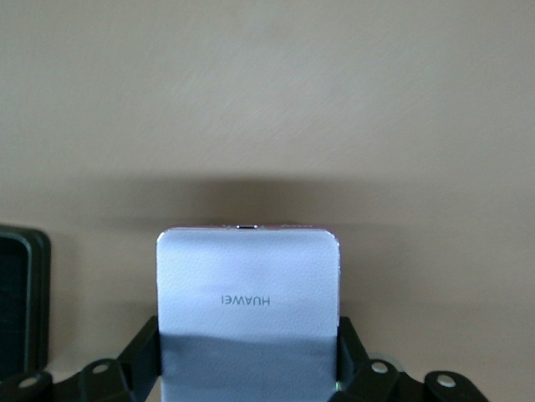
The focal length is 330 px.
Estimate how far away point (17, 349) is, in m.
0.170
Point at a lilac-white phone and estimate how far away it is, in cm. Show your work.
Position in the image: (248, 311)
Edge pixels: (158, 314), (338, 314)
Size in the image = 338 - 158 = 180 px
Actual size ~ 7.1 cm
Distance = focal length * actual size / size in the image = 330 * 7.1 / 180 = 13.0 cm
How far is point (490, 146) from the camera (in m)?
0.169
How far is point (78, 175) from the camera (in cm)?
16.8
